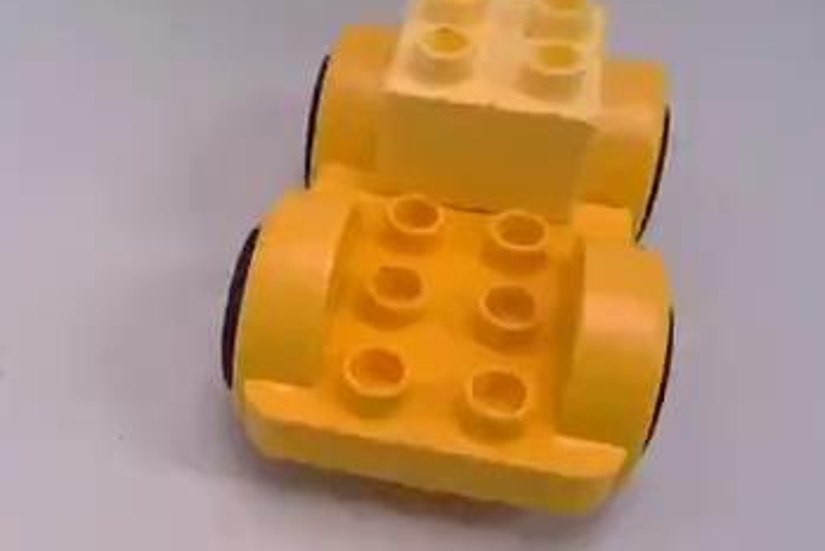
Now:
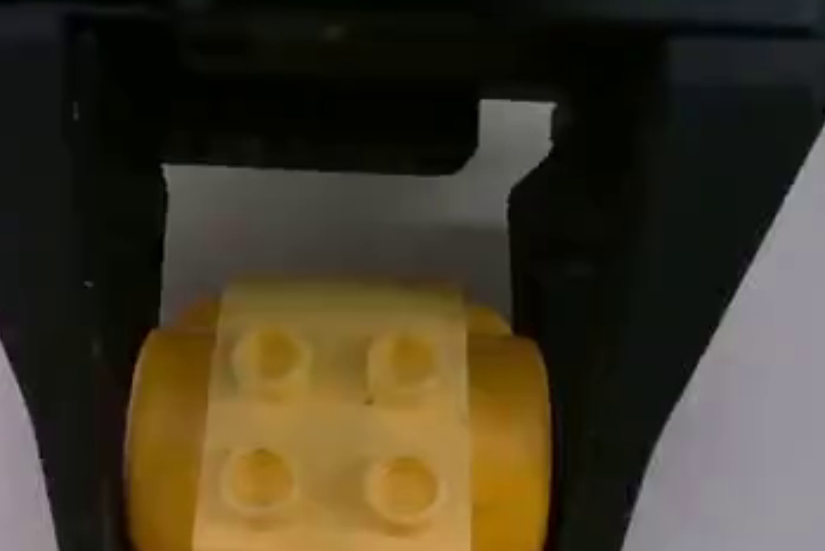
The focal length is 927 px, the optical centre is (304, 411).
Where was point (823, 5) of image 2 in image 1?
moved
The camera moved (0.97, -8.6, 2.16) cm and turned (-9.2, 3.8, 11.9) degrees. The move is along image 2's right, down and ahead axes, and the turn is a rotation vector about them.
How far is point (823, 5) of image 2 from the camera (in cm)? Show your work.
Match in image 1: it moved, so can't triangulate
Depth by eye ≈ 9.1 cm
